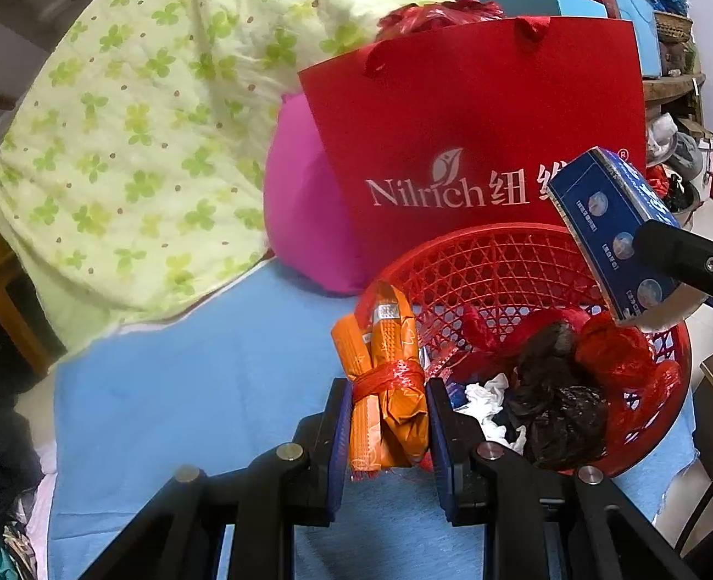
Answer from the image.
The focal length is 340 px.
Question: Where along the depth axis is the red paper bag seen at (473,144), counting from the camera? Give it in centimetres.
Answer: Approximately 26.0 cm.

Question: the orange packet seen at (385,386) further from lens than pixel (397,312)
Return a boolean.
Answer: False

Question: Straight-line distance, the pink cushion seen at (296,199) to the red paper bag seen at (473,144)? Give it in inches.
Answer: Looks like 12.3 in.

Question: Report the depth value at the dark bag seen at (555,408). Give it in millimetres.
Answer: Approximately 168 mm.

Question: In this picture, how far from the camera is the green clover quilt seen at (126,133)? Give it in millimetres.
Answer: 771 mm or so.

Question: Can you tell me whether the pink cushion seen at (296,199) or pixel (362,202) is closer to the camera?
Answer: Pixel (362,202).

